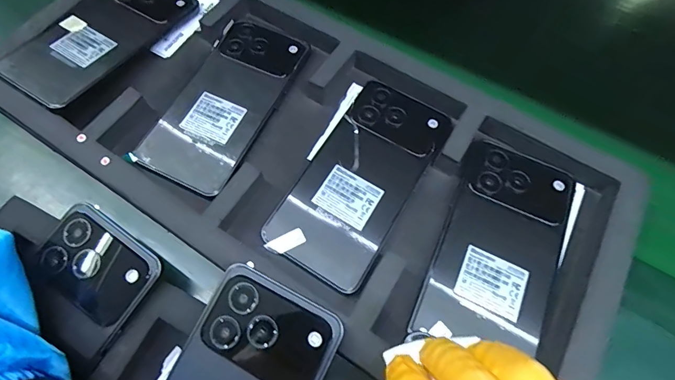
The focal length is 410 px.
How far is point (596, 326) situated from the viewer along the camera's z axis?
261mm

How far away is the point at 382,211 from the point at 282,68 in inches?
5.86

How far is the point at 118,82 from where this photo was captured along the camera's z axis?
0.308 m

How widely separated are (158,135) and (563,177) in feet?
0.993

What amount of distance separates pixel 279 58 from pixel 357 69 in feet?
0.220

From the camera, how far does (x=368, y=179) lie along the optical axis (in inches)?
11.91

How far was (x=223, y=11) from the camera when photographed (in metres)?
0.346

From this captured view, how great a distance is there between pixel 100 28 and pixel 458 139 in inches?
13.34

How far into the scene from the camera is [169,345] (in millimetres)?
252

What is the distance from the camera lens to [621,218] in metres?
0.290

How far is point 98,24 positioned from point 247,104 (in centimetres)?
17.8

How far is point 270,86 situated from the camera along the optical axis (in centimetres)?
33.1

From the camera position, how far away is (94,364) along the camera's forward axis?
226 millimetres

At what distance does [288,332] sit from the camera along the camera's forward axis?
0.229m

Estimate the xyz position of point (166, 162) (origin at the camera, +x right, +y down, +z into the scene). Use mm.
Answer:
(-126, -20, 290)

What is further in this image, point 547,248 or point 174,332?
point 547,248

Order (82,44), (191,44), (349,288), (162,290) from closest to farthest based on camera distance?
(162,290) → (349,288) → (82,44) → (191,44)

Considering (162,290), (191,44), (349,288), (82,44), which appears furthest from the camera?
(191,44)

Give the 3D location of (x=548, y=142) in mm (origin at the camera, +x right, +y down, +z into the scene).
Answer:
(159, -37, 322)

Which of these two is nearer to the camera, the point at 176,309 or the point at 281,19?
the point at 176,309

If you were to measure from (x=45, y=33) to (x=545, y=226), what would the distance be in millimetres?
414

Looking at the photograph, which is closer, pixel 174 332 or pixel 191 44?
pixel 174 332

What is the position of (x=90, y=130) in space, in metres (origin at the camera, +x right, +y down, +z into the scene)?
(-0.185, -0.045, 0.287)
